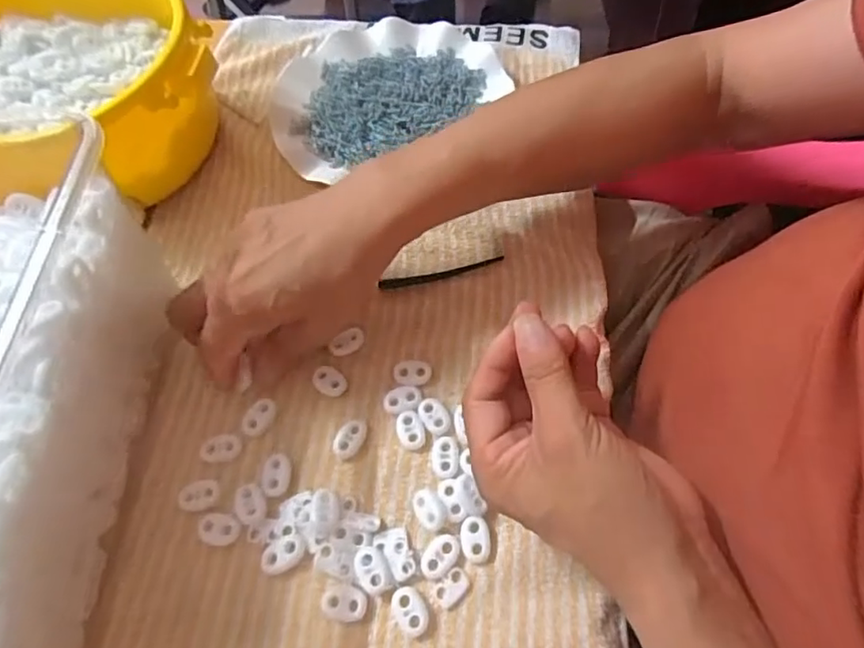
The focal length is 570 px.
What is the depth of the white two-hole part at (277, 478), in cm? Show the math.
Endpoints: (275, 453), (275, 498)
Real size: about 2.5 cm
Size in pixels = 498 - 453 = 45 px
Depth = focal length * real size / size in pixels = 570 * 2.5 / 45 = 31.7 cm
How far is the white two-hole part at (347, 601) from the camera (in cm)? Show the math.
Endpoints: (320, 604), (369, 604)
Real size: about 2.4 cm
Size in pixels = 369 - 320 = 49 px
Depth = focal length * real size / size in pixels = 570 * 2.4 / 49 = 27.9 cm
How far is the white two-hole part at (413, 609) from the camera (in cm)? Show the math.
Endpoints: (410, 586), (410, 637)
Real size: about 2.6 cm
Size in pixels = 637 - 586 = 51 px
Depth = focal length * real size / size in pixels = 570 * 2.6 / 51 = 29.1 cm
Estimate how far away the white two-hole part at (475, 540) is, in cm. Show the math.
Endpoints: (473, 516), (478, 565)
Real size: about 2.6 cm
Size in pixels = sqrt((478 - 473)^2 + (565 - 516)^2) = 49 px
Depth = focal length * real size / size in pixels = 570 * 2.6 / 49 = 30.2 cm
